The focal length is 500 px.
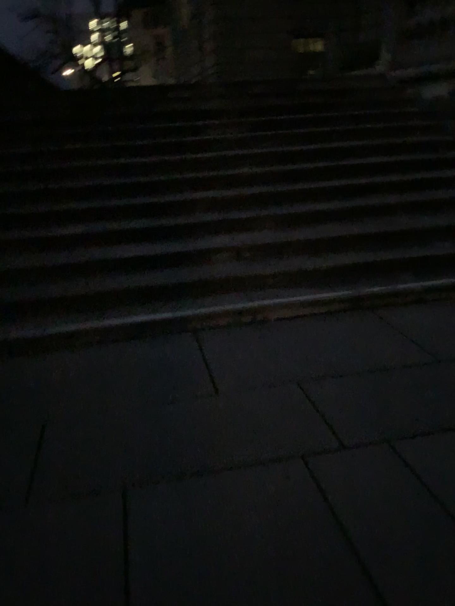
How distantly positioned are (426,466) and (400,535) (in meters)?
0.41

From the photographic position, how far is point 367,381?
2.68m

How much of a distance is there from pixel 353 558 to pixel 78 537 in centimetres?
92

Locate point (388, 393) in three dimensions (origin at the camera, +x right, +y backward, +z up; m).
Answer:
(0.83, -2.56, -0.49)

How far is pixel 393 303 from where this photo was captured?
12.3ft

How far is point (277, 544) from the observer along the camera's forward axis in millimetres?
1677

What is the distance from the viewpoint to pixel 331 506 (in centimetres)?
183

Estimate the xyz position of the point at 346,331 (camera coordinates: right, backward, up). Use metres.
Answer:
(0.80, -3.34, -0.23)

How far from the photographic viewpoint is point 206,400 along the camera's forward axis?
255 centimetres

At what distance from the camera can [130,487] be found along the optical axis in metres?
1.95

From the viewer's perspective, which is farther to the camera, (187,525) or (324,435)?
(324,435)

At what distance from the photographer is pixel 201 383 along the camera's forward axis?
107 inches

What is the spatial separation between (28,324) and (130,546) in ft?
6.71

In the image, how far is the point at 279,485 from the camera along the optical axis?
6.37 feet

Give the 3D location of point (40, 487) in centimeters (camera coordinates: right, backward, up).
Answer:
(-73, -196, -75)

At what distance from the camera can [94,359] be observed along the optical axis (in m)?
3.04

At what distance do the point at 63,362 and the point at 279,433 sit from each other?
1.45 meters

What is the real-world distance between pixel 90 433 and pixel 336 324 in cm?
187

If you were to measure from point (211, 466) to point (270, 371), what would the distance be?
876 mm
